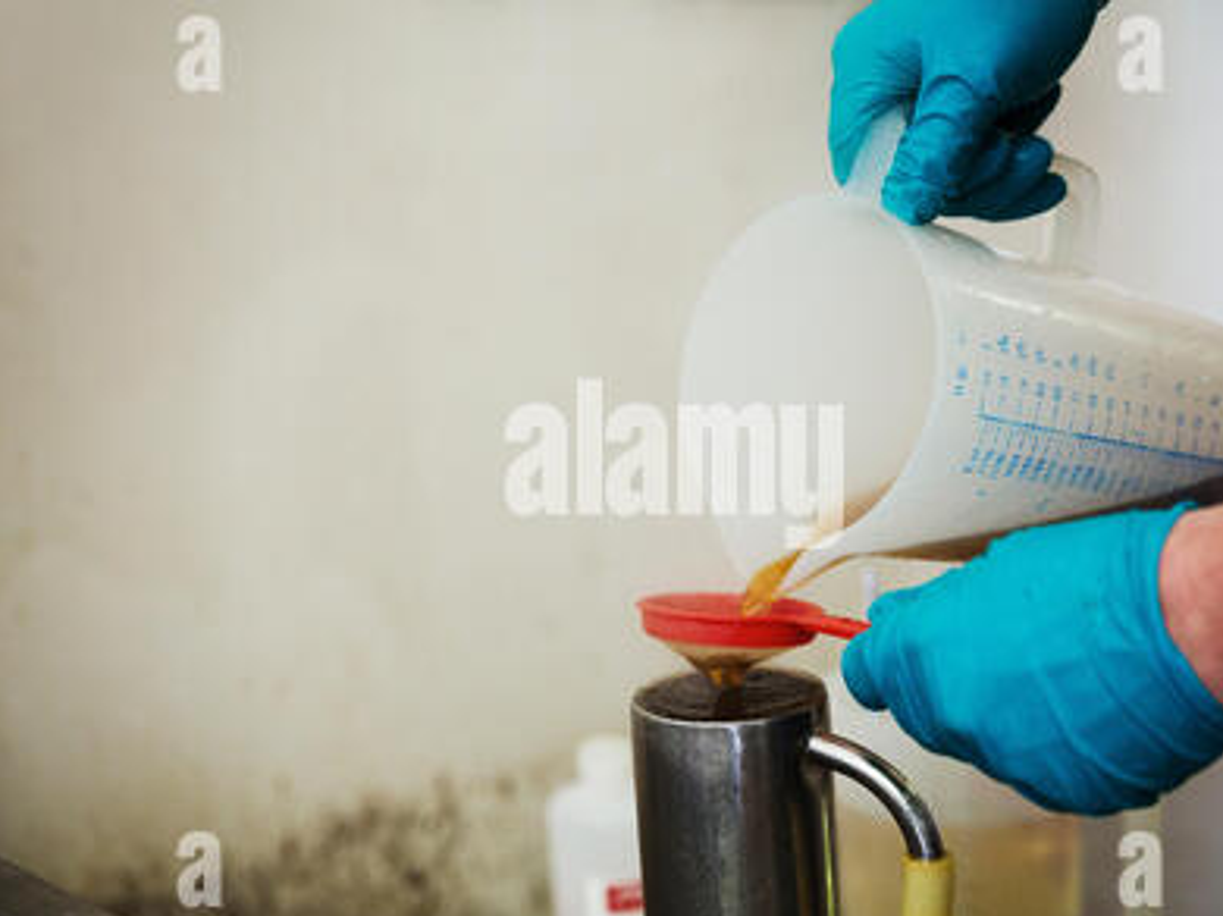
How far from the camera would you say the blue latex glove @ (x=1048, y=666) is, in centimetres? 44.8 cm
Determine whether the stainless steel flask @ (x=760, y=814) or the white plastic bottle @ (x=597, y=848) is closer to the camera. The stainless steel flask
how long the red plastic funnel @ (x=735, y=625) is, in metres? 0.097 m
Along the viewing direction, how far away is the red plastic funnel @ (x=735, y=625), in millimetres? 513 mm
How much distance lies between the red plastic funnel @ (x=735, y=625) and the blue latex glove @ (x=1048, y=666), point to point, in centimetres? 13.2 cm
